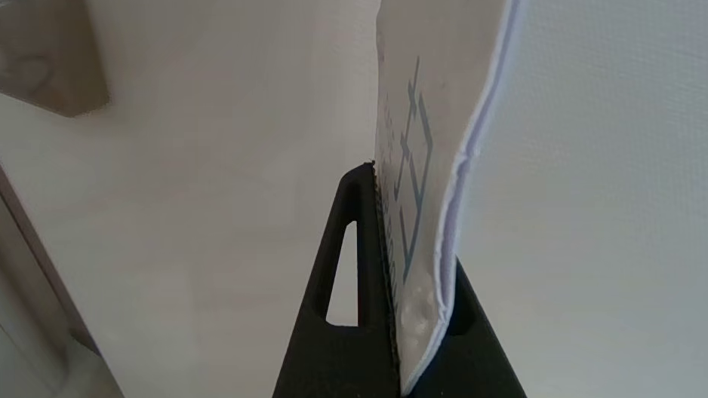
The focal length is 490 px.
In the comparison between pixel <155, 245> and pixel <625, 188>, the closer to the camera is pixel <625, 188>.
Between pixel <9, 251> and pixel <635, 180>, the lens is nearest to pixel <635, 180>.
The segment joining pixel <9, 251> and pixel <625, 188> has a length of 836 millimetres.
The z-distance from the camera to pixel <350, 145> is 195 millimetres.
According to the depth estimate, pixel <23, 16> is 187 millimetres from the camera.
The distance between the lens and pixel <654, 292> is 192 millimetres.
